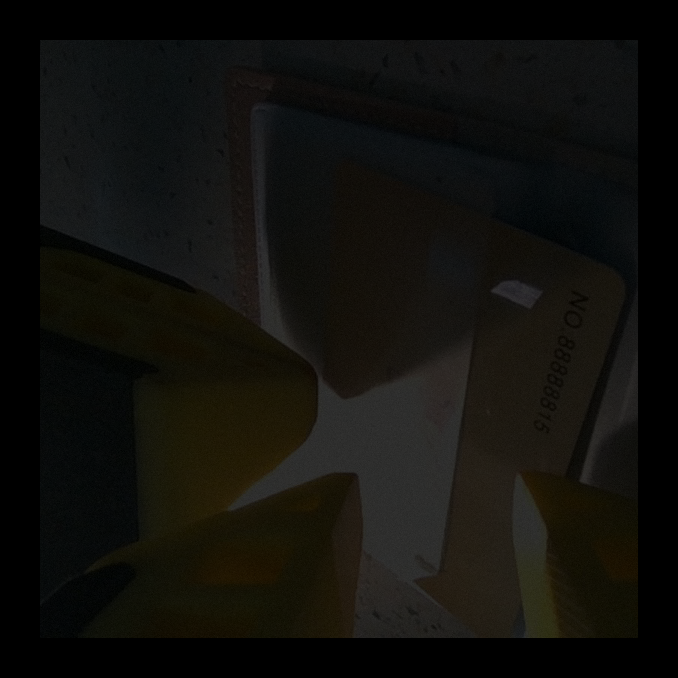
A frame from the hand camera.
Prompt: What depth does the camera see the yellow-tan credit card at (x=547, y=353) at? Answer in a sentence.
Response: From where the picture was taken, the yellow-tan credit card at (x=547, y=353) is about 9.4cm away.

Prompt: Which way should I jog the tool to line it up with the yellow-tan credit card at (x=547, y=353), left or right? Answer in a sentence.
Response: In the photo, the yellow-tan credit card at (x=547, y=353) is found to the right of the gripper.

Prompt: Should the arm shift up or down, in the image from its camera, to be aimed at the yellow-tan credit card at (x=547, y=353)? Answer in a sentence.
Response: For the fingers to point right at the yellow-tan credit card at (x=547, y=353), the wrist-cam view says move up.

